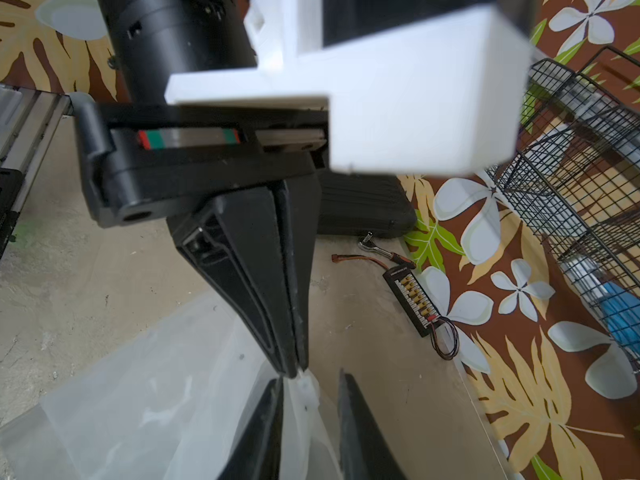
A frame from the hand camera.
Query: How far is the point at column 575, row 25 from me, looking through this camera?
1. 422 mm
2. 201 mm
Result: 1
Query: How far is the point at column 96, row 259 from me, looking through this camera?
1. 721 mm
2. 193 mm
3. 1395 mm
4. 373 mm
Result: 4
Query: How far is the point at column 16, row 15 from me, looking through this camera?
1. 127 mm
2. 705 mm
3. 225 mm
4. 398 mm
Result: 4
